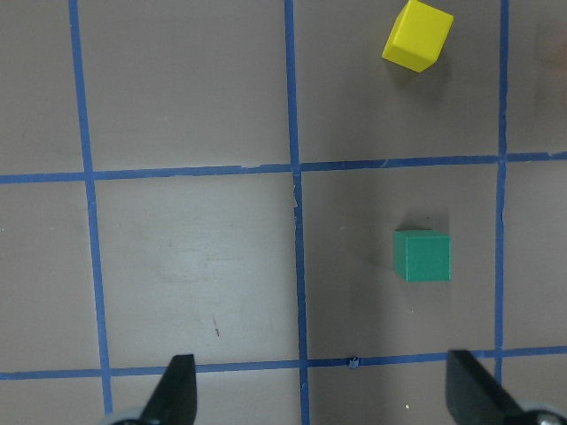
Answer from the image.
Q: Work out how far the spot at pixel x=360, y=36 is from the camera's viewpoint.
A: 46.5 centimeters
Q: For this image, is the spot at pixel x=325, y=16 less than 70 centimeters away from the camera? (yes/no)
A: yes
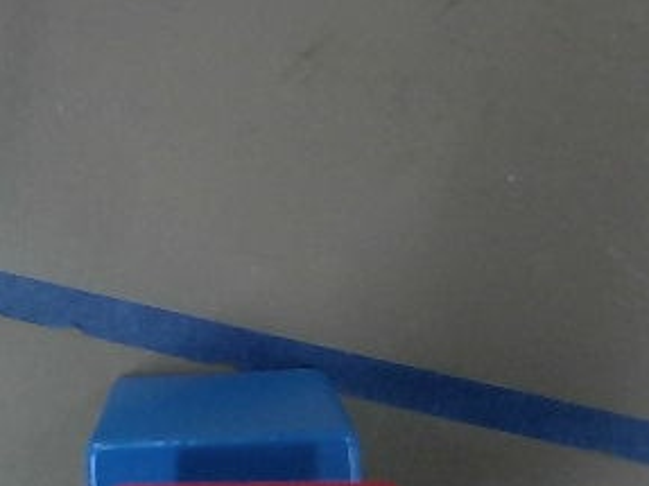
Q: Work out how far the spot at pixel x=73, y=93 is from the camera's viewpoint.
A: 22.3 centimeters
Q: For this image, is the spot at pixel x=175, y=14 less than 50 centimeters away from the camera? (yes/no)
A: yes
